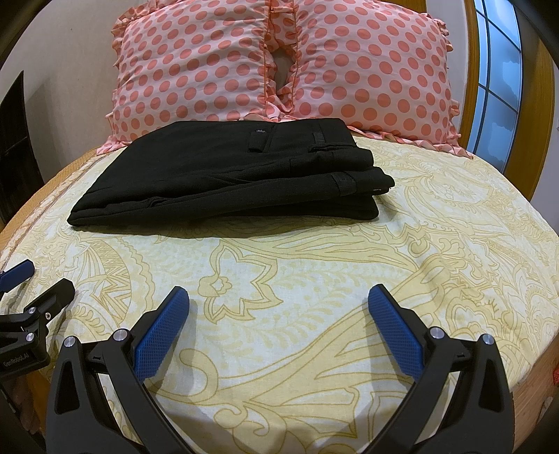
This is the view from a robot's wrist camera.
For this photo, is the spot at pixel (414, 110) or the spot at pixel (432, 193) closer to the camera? spot at pixel (432, 193)
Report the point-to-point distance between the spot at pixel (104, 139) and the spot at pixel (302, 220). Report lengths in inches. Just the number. 30
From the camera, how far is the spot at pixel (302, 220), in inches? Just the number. 6
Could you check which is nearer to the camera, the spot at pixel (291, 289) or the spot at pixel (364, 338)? spot at pixel (364, 338)
